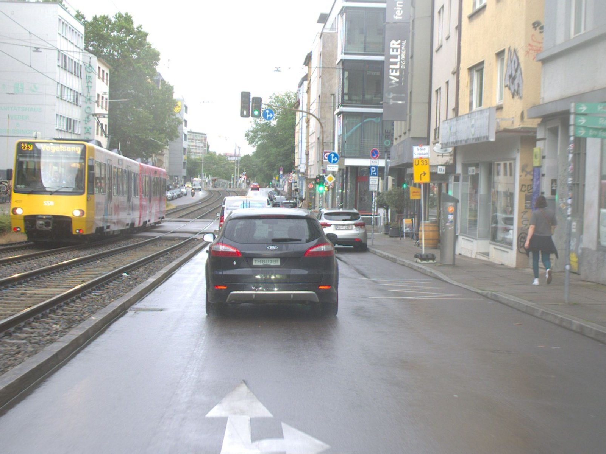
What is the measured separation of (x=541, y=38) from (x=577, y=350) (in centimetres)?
1710

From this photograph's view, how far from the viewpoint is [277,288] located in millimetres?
16500

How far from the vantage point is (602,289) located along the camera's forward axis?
22.2 m

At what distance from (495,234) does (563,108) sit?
34.0ft

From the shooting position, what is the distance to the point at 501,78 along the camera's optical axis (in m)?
34.9

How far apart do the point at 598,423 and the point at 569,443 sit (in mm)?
762

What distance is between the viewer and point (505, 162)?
33908 millimetres

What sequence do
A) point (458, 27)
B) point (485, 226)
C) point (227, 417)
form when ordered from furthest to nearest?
point (458, 27) → point (485, 226) → point (227, 417)

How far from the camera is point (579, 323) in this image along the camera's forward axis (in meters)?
16.4

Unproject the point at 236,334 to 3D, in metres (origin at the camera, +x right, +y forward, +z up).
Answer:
(-0.81, 15.70, -1.29)

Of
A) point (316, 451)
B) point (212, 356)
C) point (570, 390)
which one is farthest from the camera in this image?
point (212, 356)

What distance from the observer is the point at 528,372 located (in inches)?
494

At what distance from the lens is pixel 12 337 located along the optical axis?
14.8 meters

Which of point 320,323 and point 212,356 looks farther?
point 320,323

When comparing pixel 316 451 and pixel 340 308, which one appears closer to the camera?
pixel 316 451

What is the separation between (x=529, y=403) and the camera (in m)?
10.4

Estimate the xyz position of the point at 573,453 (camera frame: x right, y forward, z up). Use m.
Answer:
(1.73, 8.35, -1.45)

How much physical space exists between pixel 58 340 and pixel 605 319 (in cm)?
706

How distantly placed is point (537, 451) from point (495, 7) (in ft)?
94.2

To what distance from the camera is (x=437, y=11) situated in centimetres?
5120

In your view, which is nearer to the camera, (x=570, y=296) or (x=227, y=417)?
(x=227, y=417)

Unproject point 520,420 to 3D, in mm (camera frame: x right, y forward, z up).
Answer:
(1611, 9639, -1422)

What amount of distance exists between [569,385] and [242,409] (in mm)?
3315
